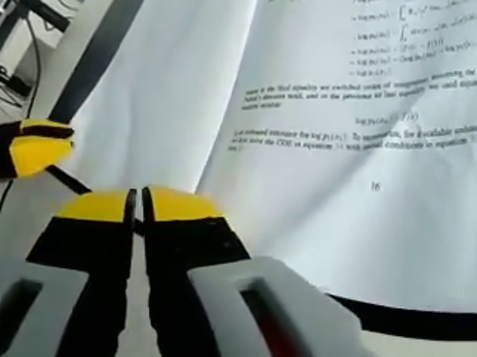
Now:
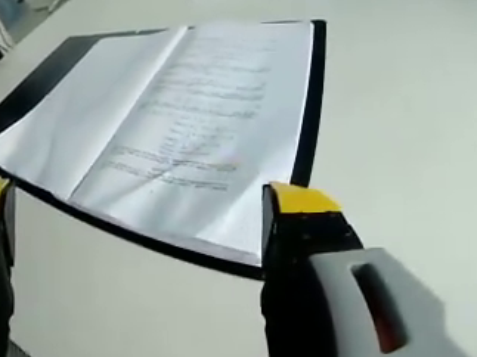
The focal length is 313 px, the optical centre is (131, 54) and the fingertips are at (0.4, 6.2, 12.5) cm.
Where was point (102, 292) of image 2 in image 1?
out of view
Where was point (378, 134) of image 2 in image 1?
out of view
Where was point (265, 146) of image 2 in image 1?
out of view
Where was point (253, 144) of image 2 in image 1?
out of view
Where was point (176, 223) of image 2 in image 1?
[475, 261]
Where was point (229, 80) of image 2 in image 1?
out of view
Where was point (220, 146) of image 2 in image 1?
out of view
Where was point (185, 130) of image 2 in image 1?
[388, 8]
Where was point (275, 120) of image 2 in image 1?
out of view
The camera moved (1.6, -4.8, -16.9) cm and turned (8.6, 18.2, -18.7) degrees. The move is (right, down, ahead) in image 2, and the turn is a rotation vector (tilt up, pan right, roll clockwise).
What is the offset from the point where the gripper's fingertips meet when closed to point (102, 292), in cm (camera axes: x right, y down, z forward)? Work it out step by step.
Same point in image 1: out of view, so can't triangulate
Estimated depth ≈ 18.4 cm
Right of the camera ≈ -2.2 cm
Down from the camera ≈ 18.0 cm
Offset = (right, down, depth) − fingertips = (-2.2, 18.0, 18.4) − (0.4, 6.2, 12.5) = (-2.6, 11.8, 5.9) cm
Would closing now pinch that exact spot? no
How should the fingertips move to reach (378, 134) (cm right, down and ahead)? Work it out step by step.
Same point in image 1: out of view, so can't triangulate
Estimated depth ≈ 19.3 cm
Right of the camera ≈ 20.6 cm
Down from the camera ≈ 6.7 cm
Offset = (right, down, depth) − fingertips = (20.6, 6.7, 19.3) − (0.4, 6.2, 12.5) = (20.2, 0.5, 6.8) cm
Would closing now pinch that exact spot? no
